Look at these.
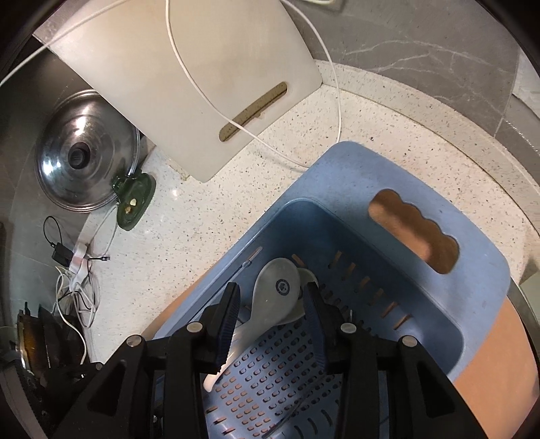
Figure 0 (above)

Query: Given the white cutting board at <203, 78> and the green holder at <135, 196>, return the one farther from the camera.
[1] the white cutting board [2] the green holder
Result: [2] the green holder
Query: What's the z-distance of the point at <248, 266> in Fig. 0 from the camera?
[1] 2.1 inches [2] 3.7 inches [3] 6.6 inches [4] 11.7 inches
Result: [3] 6.6 inches
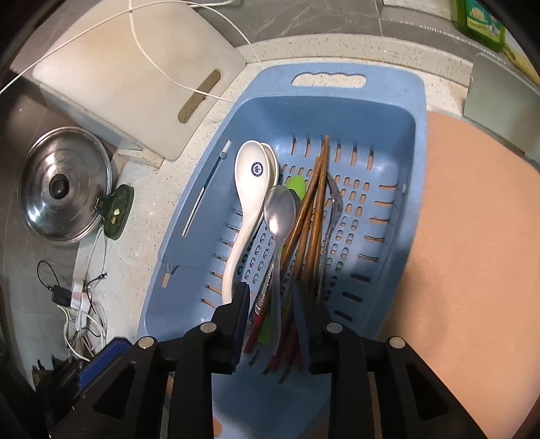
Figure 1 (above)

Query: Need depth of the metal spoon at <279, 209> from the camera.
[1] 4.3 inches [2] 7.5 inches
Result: [2] 7.5 inches
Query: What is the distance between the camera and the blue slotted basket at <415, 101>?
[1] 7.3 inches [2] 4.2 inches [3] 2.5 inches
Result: [2] 4.2 inches
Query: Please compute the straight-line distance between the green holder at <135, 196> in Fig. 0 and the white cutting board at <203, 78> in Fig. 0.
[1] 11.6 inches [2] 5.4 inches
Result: [1] 11.6 inches
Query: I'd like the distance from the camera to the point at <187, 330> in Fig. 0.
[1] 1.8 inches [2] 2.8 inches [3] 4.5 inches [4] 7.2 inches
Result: [2] 2.8 inches
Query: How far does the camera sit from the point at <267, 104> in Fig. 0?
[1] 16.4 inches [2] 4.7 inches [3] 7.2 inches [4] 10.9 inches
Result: [4] 10.9 inches
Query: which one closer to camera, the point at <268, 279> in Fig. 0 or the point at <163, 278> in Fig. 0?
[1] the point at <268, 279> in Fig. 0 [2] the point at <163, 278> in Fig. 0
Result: [1] the point at <268, 279> in Fig. 0
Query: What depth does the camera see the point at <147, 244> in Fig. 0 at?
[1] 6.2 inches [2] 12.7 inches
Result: [2] 12.7 inches
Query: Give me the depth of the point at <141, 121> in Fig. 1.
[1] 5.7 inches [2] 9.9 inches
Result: [2] 9.9 inches
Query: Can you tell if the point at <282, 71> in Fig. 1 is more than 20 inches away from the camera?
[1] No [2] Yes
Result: [1] No
